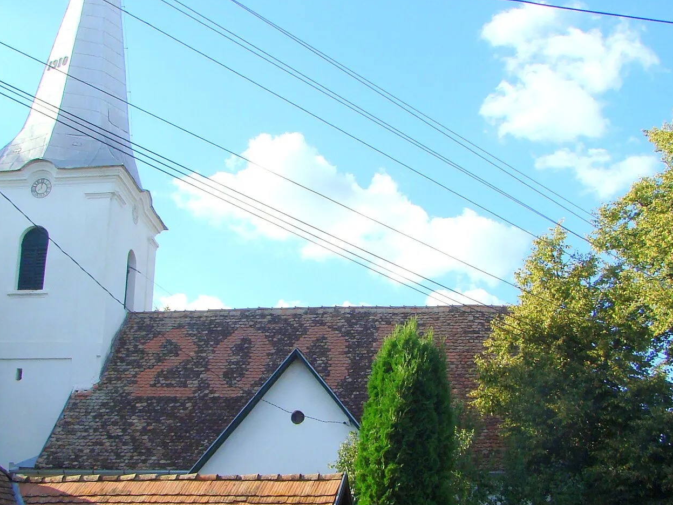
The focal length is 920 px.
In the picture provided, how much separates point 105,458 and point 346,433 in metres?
6.11

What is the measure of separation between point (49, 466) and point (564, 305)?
12908mm

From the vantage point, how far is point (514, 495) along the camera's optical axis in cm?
1734

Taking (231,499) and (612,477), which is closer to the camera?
(231,499)

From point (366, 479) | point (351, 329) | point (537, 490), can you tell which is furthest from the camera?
point (351, 329)

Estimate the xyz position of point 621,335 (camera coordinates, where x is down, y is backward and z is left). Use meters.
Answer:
(1.90, -21.23, -6.53)

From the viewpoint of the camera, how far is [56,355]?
25920 mm

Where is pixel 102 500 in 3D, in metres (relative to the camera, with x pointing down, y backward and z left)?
(3.63, -13.25, 3.43)

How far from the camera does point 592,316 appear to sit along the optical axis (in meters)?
21.4

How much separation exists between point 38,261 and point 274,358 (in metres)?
8.11

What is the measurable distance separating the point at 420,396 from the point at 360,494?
63.5 inches

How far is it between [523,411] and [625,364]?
106 inches

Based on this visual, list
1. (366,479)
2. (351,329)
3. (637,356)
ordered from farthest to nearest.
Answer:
(351,329)
(637,356)
(366,479)

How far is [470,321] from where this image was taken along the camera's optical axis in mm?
26108

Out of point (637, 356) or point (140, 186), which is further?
point (140, 186)

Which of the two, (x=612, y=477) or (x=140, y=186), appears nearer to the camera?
(x=612, y=477)

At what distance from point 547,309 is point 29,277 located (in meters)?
15.2

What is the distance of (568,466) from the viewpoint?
19.8m

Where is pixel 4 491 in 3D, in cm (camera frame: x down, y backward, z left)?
(350, -1324, 488)

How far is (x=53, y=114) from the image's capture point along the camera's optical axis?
94.7 feet

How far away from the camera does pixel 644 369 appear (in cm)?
2076

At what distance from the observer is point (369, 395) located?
1333cm

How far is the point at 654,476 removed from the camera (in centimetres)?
1846
